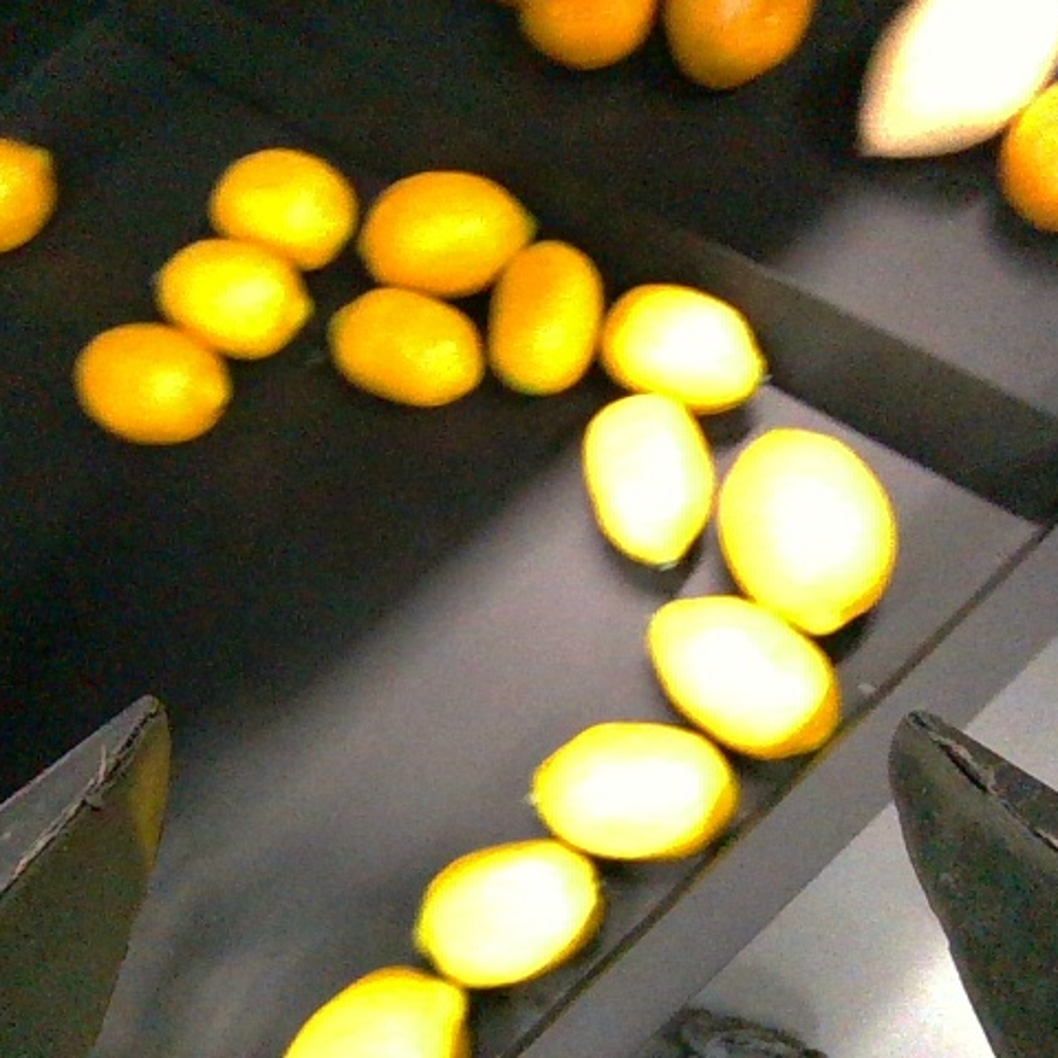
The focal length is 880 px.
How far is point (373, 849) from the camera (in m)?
0.388
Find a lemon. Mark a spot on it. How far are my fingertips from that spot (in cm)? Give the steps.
Where the fingertips would meet: pixel (526, 737), depth: about 10.0 cm
Lemon: pixel (805, 523), depth: about 34.4 cm
Forward = object depth - fingertip depth = 34.4 - 10.0 = 24.4 cm
Right of the fingertips: about 12.9 cm
Down from the fingertips: about -2.9 cm
Distance = sqrt(forward^2 + right^2 + down^2) = sqrt(24.4^2 + 12.9^2 + (-2.9)^2) = 27.8 cm
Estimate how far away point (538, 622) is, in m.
0.415
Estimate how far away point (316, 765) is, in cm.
41.5
